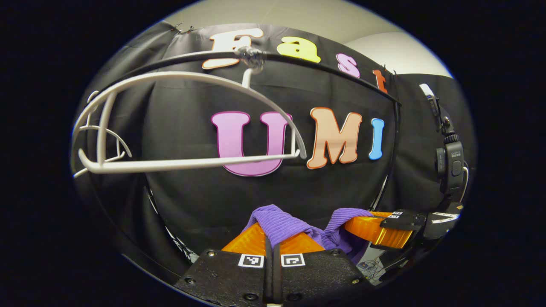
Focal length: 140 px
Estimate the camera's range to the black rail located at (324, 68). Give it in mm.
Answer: The black rail located at (324, 68) sits about 177 millimeters away.
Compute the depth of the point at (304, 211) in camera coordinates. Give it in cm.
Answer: 61.3 centimeters.
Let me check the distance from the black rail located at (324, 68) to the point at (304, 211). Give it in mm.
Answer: About 652 millimeters apart.
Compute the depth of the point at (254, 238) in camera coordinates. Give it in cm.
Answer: Its depth is about 9.3 centimeters.
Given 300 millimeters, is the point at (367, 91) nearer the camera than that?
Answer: no
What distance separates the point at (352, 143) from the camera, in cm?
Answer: Roughly 57.9 centimeters.
